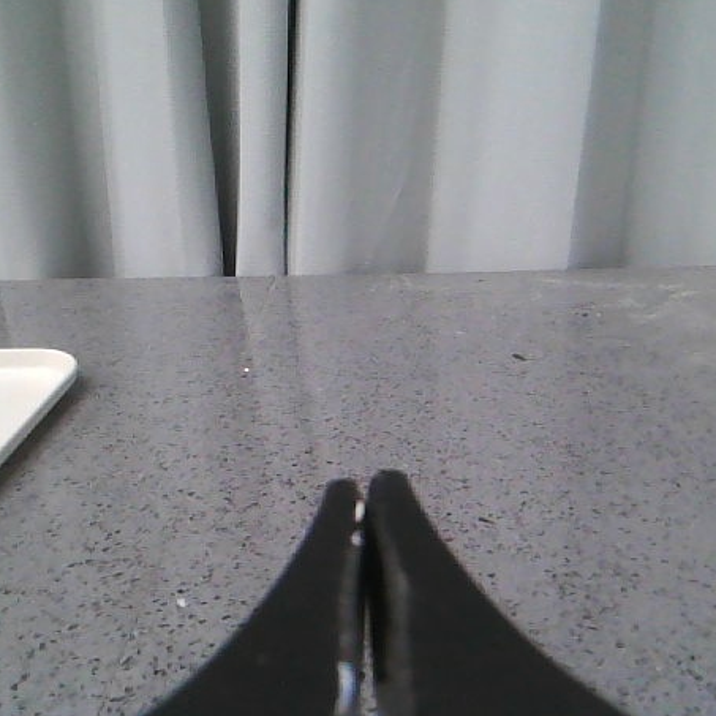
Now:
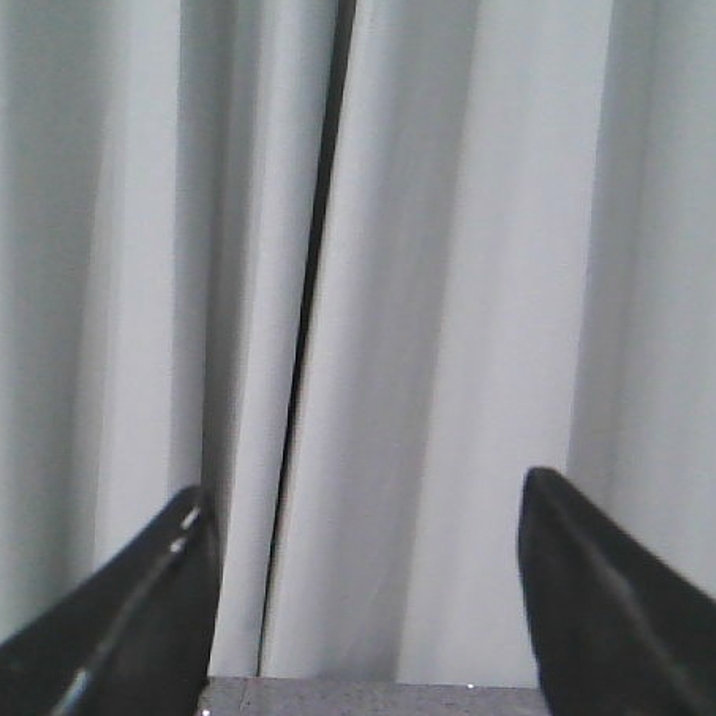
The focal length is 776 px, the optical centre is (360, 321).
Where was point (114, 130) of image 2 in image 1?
out of view
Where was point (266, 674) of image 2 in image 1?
[293, 271]
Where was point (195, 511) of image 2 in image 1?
on the gripper
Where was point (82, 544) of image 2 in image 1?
[92, 163]
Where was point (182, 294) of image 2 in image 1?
out of view
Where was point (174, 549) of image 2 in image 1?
on the gripper
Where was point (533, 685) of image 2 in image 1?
[561, 268]
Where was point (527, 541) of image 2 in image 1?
on the gripper
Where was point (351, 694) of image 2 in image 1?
[378, 279]
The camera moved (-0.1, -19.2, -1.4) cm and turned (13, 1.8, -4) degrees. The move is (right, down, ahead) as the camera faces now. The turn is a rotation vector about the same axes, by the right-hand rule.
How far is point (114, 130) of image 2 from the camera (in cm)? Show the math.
Match in image 1: out of view, so can't triangulate
Depth ≈ 62.6 cm
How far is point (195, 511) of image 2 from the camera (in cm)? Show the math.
Match in image 1: it moves with the camera, so can't triangulate
Depth ≈ 10.1 cm
